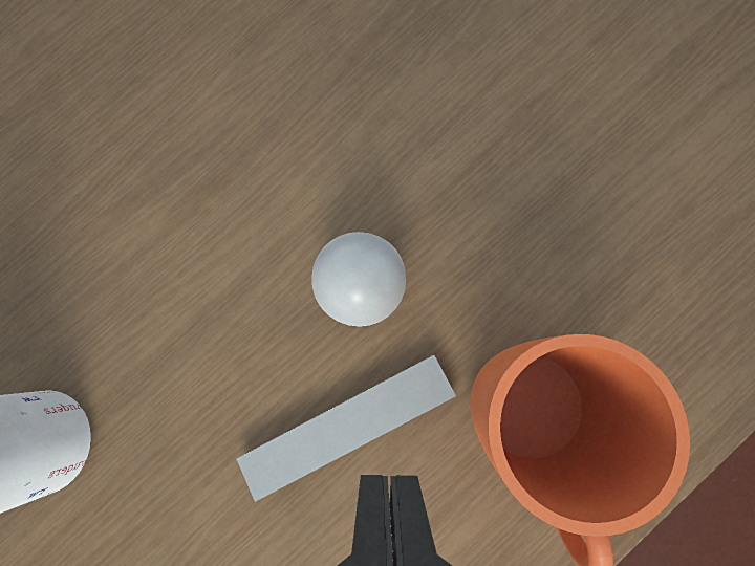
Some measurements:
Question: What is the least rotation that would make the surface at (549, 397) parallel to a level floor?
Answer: 0°

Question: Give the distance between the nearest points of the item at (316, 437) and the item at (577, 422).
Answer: 0.3 inches

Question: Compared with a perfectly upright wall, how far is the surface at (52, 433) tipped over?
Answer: 0°

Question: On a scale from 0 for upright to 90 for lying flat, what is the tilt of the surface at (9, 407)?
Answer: 0°

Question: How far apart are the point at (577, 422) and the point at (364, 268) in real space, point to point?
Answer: 6.3 inches

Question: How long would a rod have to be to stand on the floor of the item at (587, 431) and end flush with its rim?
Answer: 3.7 inches

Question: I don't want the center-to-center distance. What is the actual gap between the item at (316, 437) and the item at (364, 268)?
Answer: 1.3 inches

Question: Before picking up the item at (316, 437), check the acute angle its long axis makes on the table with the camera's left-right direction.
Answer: 27°

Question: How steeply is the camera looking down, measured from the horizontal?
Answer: 80°

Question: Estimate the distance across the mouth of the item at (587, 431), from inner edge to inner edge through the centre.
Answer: 2.8 inches

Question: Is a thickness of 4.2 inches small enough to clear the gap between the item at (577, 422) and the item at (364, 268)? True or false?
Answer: False

